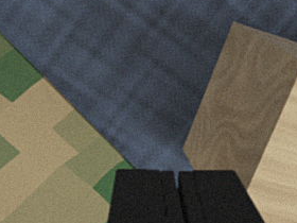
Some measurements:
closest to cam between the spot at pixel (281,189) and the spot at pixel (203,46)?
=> The spot at pixel (281,189), it seems.
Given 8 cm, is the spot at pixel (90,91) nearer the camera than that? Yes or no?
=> No
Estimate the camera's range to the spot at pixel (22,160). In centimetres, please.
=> It's 14.0 cm away.
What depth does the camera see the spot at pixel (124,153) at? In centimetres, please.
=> 14.8 cm.
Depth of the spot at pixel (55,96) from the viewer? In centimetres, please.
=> Somewhere near 13.4 cm.
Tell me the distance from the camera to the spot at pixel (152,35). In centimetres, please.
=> About 13.6 cm from the camera.
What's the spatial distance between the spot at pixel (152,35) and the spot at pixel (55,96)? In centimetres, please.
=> 3.2 cm or so.
